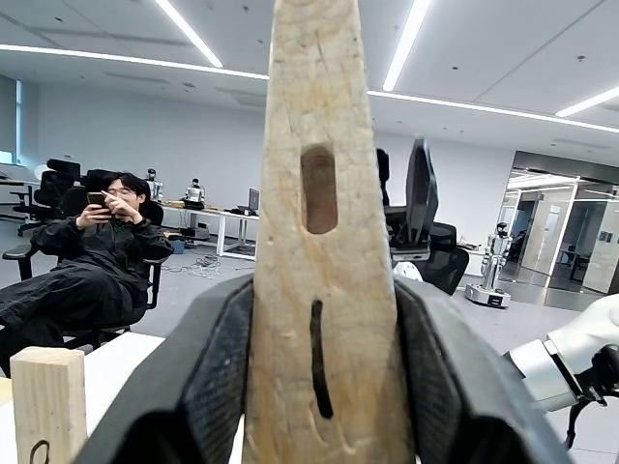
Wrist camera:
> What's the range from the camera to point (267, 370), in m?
0.074 metres
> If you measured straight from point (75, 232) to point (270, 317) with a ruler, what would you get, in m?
1.625 metres
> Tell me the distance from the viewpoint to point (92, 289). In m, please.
1.085 metres
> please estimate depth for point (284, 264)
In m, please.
0.079 metres
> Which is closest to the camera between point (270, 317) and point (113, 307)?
Point (270, 317)
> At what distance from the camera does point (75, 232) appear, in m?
1.299 metres
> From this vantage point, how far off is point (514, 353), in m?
0.334 metres
